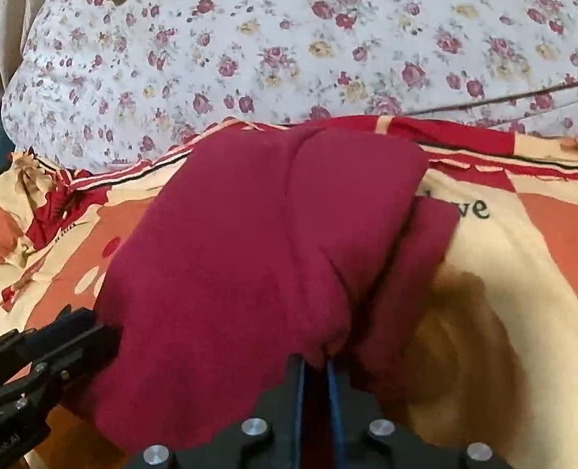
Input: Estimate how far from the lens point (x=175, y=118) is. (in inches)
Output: 15.8 in
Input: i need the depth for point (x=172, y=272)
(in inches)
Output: 6.5 in
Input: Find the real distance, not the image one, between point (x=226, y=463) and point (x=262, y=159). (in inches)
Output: 6.8 in
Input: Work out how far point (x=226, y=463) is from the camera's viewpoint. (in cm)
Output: 5.7 cm
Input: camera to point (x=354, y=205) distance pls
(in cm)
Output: 15.0 cm
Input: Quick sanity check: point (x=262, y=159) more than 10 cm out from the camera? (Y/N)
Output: Y
